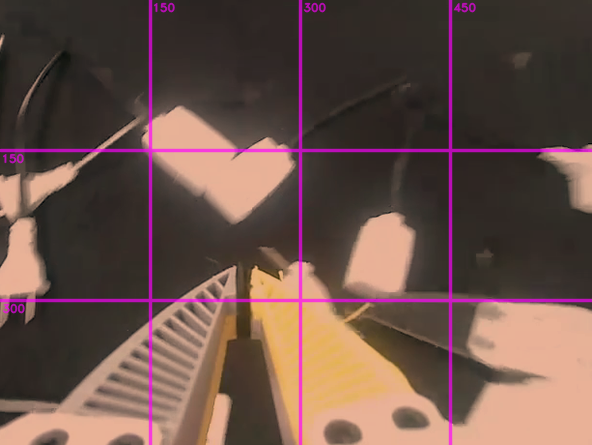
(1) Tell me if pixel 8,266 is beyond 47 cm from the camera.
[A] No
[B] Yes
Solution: [A] No
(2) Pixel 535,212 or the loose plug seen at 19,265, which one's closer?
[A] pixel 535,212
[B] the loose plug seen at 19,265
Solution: [B] the loose plug seen at 19,265
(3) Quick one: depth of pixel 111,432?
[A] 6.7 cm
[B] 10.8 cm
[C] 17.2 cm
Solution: [A] 6.7 cm
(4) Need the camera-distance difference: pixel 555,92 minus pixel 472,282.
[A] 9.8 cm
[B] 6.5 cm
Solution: [A] 9.8 cm
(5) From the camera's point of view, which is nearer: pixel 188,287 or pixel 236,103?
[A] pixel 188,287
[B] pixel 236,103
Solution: [A] pixel 188,287
